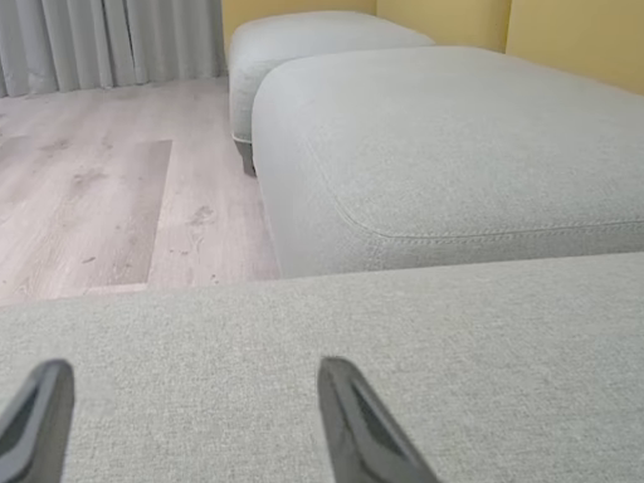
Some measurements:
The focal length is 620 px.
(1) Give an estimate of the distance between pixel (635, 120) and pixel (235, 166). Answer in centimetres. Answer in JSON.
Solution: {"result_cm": 131.2}
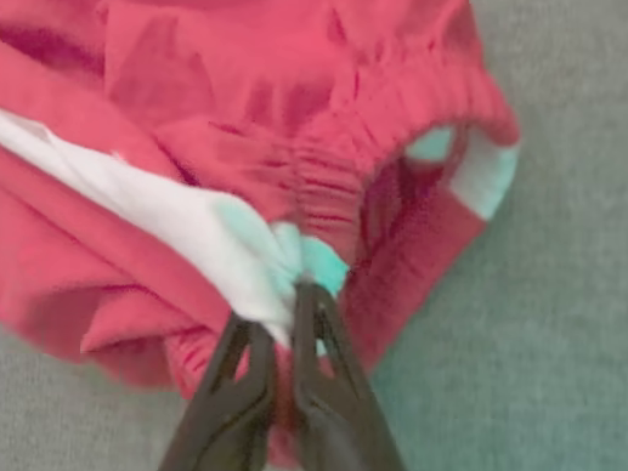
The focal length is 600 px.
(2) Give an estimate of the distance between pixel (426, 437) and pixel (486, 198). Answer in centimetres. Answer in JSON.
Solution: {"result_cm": 5.9}
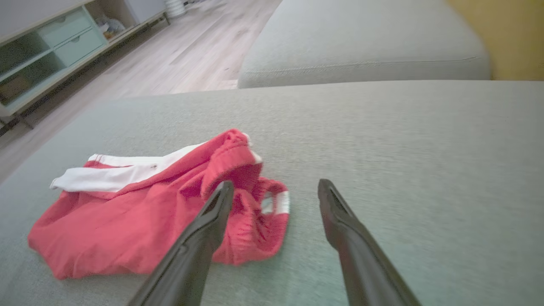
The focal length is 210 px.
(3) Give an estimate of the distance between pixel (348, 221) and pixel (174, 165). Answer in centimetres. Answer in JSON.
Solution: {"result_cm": 15.7}
